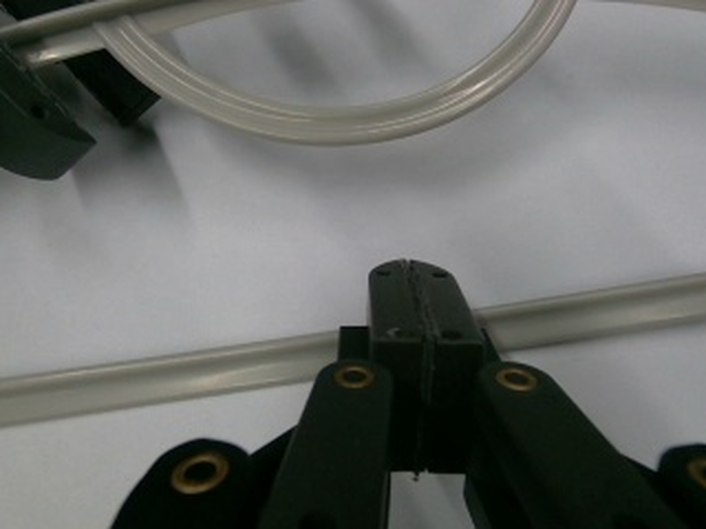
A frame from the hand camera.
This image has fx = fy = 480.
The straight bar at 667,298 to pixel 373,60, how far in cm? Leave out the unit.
11.9

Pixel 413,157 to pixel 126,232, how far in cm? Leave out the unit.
8.8

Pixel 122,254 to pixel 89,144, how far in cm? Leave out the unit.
3.2

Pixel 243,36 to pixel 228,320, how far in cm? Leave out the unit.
11.1

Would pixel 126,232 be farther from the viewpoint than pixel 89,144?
yes

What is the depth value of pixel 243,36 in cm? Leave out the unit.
17.6

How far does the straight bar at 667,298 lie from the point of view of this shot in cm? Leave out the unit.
12.4

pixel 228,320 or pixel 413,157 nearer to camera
pixel 228,320

